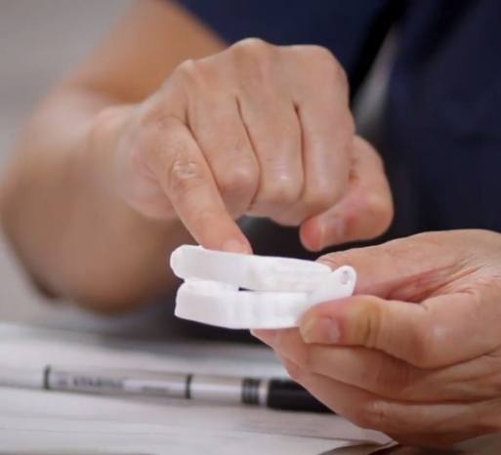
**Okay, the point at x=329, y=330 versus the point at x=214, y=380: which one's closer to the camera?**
The point at x=329, y=330.

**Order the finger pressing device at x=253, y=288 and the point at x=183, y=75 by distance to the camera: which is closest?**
Closer: the finger pressing device at x=253, y=288

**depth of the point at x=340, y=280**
Looks like 59.7 cm.

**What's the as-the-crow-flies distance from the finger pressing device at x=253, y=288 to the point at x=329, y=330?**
My estimate is 3.2 cm.

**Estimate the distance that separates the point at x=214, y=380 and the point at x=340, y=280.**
Best guess: 16.2 cm.

